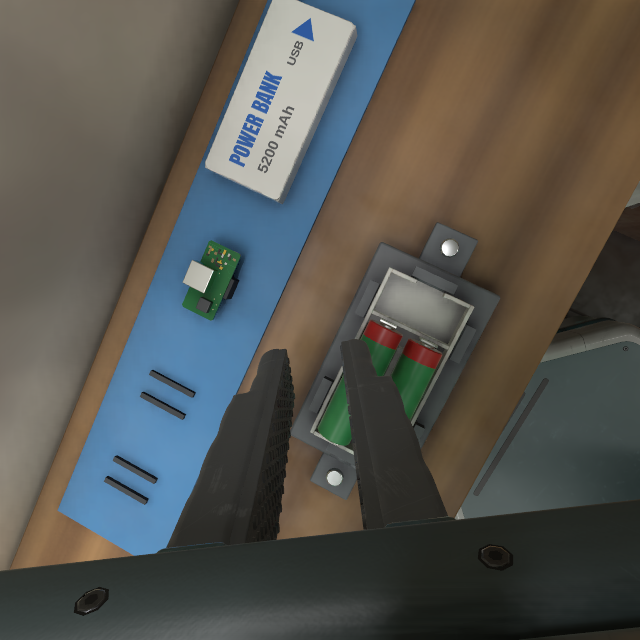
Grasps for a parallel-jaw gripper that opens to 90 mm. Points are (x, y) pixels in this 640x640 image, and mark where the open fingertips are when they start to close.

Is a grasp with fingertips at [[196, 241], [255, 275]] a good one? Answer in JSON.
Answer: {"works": true}

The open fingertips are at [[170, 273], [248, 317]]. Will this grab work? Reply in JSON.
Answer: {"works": true}

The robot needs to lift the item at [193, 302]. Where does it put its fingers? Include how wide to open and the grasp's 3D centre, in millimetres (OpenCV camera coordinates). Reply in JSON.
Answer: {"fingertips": [[178, 263], [252, 298]], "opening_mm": 48, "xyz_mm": [-60, -22, 266]}

